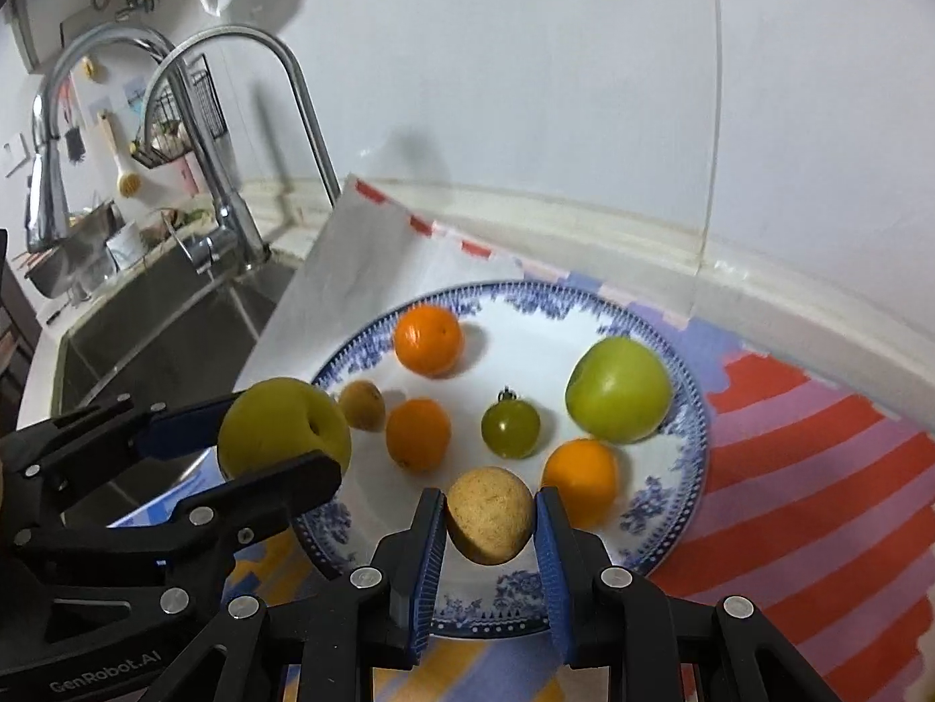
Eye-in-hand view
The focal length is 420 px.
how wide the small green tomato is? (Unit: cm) 2.8 cm
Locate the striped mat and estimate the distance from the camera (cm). <819, 464>, 16.3 cm
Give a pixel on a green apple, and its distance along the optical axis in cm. <618, 389>, 16.7 cm
